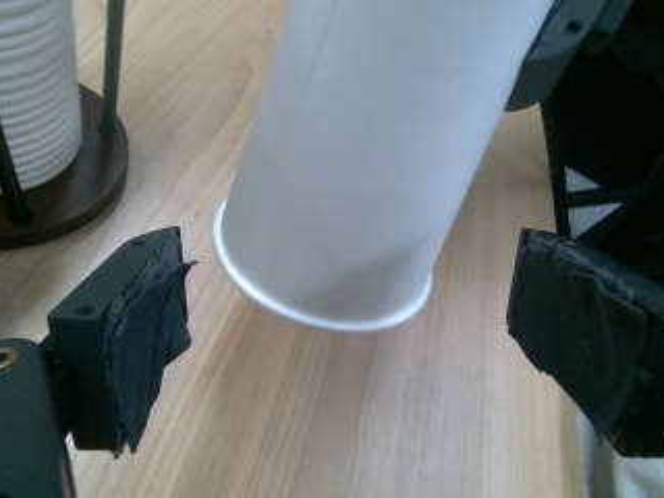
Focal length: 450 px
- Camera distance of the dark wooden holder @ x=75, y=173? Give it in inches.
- Somewhere near 7.7 inches.
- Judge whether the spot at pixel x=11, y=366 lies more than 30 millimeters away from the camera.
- Yes
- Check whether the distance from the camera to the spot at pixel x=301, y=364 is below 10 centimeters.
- No
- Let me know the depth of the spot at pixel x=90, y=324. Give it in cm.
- Around 6.4 centimeters.
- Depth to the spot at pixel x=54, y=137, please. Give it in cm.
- 17.7 centimeters from the camera.
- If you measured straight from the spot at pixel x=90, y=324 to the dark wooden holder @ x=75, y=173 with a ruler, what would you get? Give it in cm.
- roughly 16.2 centimeters
